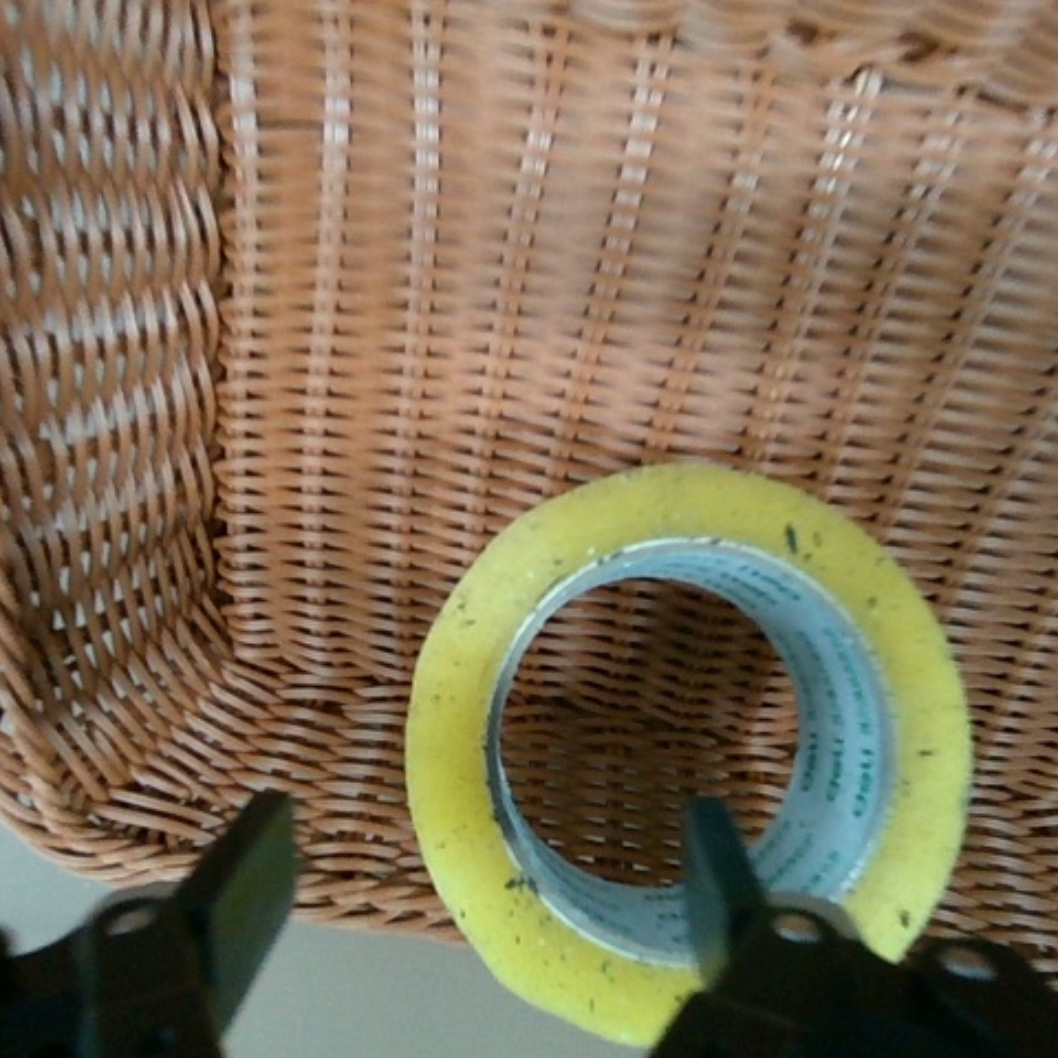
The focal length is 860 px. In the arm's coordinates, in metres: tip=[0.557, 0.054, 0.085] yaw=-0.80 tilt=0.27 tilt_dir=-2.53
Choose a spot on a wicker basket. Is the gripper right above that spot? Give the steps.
Wicker basket: at (287, 292)
Where the gripper would land: (489, 861)
Gap right in the picture ≈ -0.052 m
Gap up in the picture ≈ 0.101 m
Picture right, in the arm's axes = (cos(yaw), sin(yaw)) = (cos(-0.80), sin(-0.80)) = (0.697, -0.717)
Picture up, in the arm's axes = (-sin(yaw), cos(yaw)) = (0.717, 0.697)
Move = gap right · picture right + gap up · picture up = -0.052 · (0.697, -0.717) + 0.101 · (0.717, 0.697) = (0.036, 0.108) m
Target = tip + move = (0.557, 0.054) + (0.036, 0.108) = (0.593, 0.162) m
Distance to move = √(0.036² + 0.108²) = 0.114 m
Lined up (within 0.02 m)? 0.114 ≥ 0.02, so no
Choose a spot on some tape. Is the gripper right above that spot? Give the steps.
Tape: at (867, 832)
Where the gripper would land: (489, 861)
Gap right in the picture ≈ 0.076 m
Gap up in the picture ≈ -0.001 m
Picture right, in the arm's axes = (cos(yaw), sin(yaw)) = (cos(-0.80), sin(-0.80)) = (0.697, -0.717)
Picture up, in the arm's axes = (-sin(yaw), cos(yaw)) = (0.717, 0.697)
Move = gap right · picture right + gap up · picture up = 0.076 · (0.697, -0.717) + (-0.001) · (0.717, 0.697) = (0.052, -0.055) m
Target = tip + move = (0.557, 0.054) + (0.052, -0.055) = (0.609, -0.001) m
Distance to move = √(0.052² + (-0.055)²) = 0.076 m
Lined up (within 0.02 m)? 0.076 ≥ 0.02, so no
